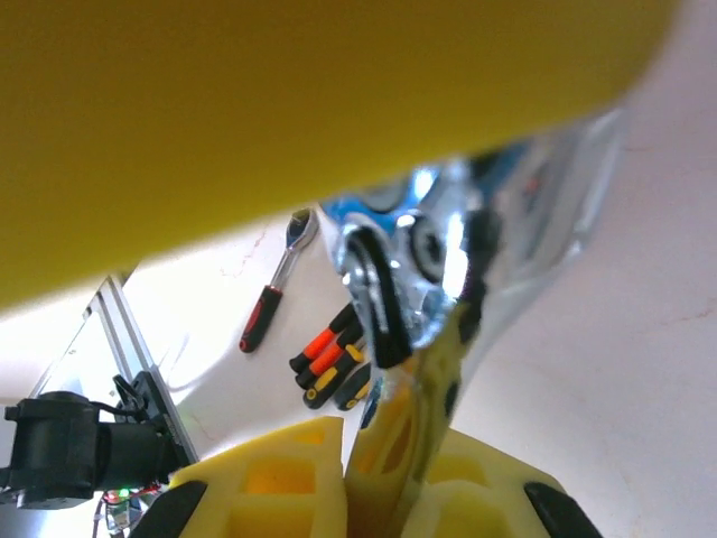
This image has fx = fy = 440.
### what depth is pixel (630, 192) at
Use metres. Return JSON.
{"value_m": 0.270}

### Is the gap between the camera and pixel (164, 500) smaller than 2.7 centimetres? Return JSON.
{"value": false}

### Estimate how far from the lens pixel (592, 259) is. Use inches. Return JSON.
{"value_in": 10.7}

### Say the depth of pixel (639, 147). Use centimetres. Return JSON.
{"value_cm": 27.5}

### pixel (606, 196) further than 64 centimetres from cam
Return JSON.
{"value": false}

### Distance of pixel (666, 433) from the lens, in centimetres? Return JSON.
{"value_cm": 22.6}

